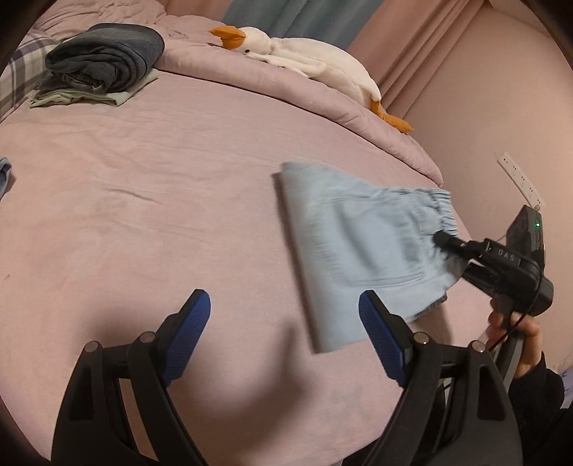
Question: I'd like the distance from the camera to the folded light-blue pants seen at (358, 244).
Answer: 198 millimeters

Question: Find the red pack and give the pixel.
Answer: red pack not visible

